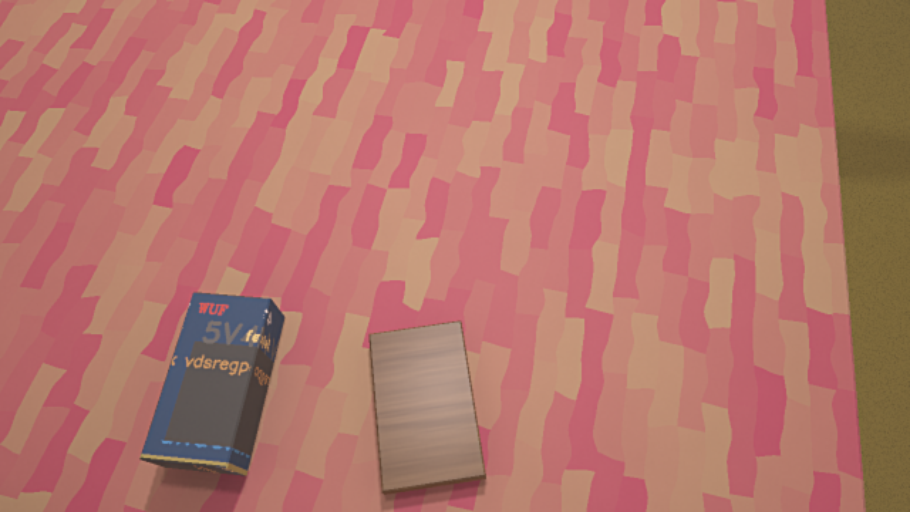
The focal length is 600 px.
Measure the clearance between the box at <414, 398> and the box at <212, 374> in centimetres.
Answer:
4 cm
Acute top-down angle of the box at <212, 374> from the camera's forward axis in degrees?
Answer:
9°
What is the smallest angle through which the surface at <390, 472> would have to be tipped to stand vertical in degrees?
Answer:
89°
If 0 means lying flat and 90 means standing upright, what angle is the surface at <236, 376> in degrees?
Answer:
0°
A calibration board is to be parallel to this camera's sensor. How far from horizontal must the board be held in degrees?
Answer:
27°
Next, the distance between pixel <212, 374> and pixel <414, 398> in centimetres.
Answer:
8 cm
